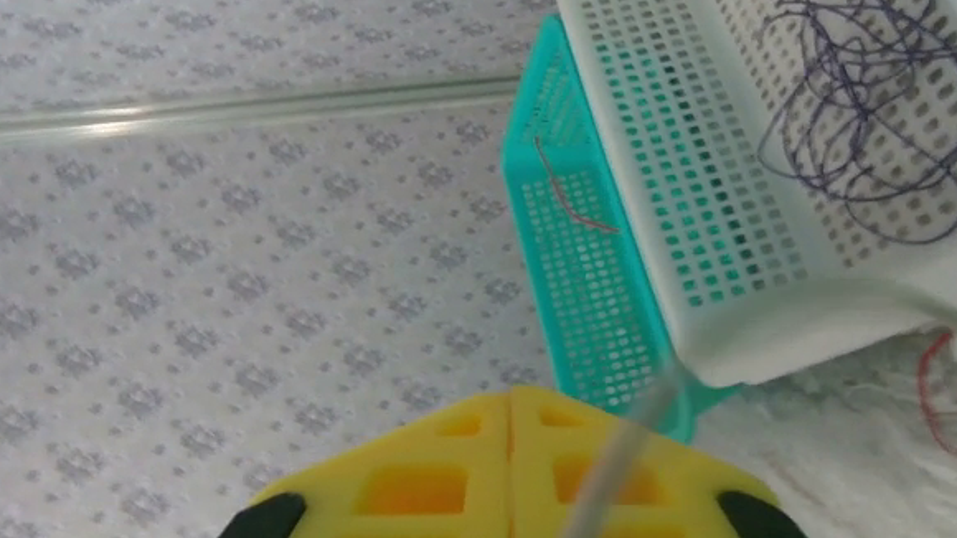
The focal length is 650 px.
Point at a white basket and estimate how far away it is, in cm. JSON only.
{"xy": [665, 109], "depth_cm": 46.0}
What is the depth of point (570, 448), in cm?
7.2
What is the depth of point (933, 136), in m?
0.319
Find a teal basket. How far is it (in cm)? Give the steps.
Pixel: (525, 134)
Edge pixels: (519, 87), (628, 406)
Apparent span = √((628 − 519)² + (406 − 87)²) = 337 px
Actual span ≈ 33.1 cm
Depth = focal length × actual span / apparent span = 650 × 33.1 / 337 = 63.8 cm
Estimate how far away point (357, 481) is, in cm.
6.7
